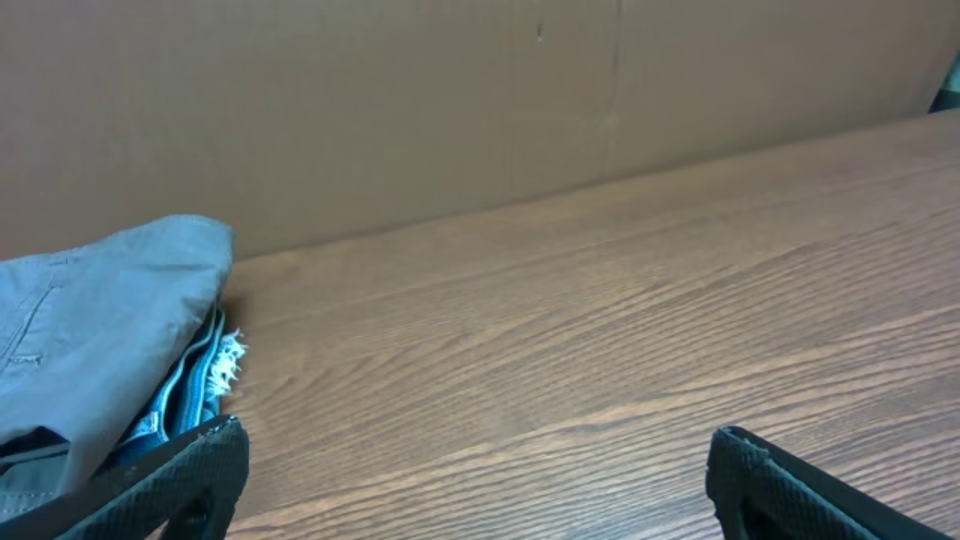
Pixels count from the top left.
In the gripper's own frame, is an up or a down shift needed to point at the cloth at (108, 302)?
down
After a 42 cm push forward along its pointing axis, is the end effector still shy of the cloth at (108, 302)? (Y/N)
N
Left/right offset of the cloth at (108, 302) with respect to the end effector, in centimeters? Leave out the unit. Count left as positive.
+28.0
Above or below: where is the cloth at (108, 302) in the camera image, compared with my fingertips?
above
